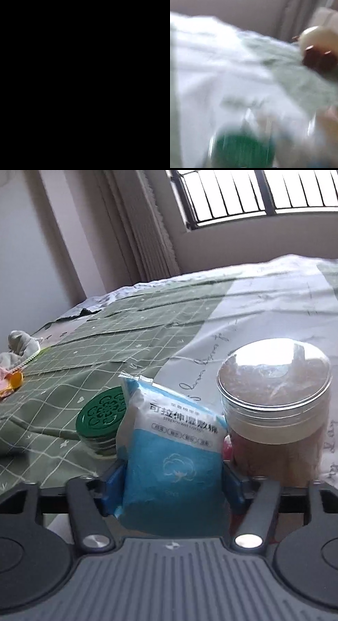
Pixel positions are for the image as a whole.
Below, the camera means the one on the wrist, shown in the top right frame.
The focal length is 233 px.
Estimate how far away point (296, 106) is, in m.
0.568
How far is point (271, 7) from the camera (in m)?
2.018
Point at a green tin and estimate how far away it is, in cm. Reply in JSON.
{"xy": [245, 149], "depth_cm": 23.7}
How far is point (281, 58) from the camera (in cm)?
94.1
